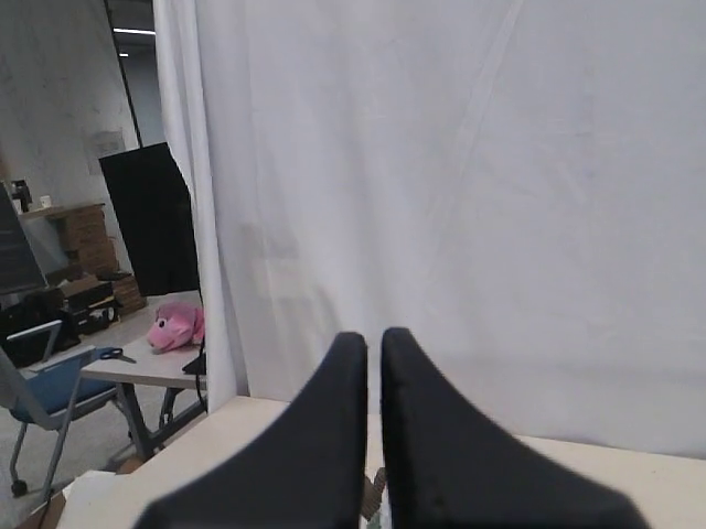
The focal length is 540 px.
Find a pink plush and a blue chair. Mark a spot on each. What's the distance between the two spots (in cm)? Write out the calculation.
Pink plush: pixel (177, 325), depth ≈ 142.9 cm
Blue chair: pixel (56, 397), depth ≈ 198.1 cm
Offset in the image plane ≈ 69.5 cm
Depth offset = 198.1 - 142.9 = 55.2 cm
Total distance = √(offset in the image plane² + depth offset²) = √(69.5² + 55.2²) = 88.8 cm
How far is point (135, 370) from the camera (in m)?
1.38
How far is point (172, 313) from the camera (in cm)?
144.7
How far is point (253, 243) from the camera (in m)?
0.99
